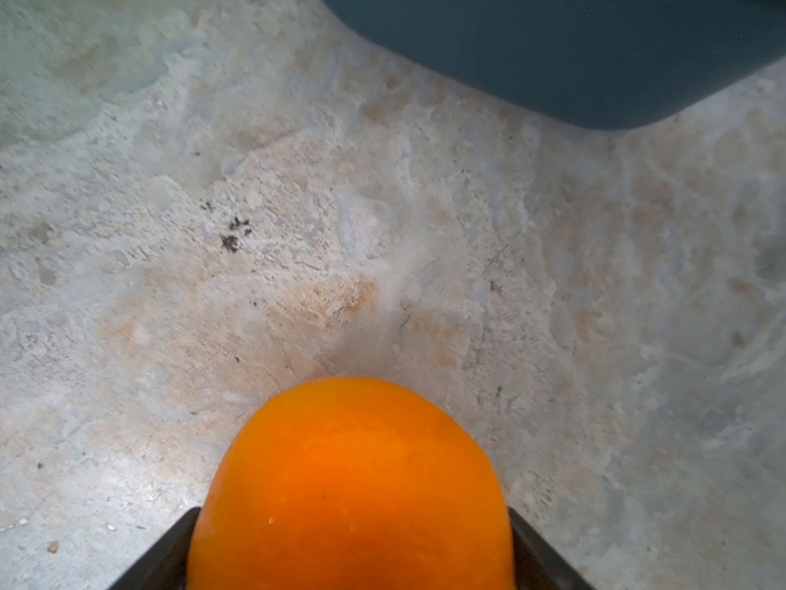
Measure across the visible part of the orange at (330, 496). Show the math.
Actual span ≈ 6.4 cm
Edge pixels: (207, 496), (502, 496)
Span in the image = 502 − 207 = 295 px
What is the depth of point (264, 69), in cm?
11.7
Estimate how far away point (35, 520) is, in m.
0.12
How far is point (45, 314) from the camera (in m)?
0.12
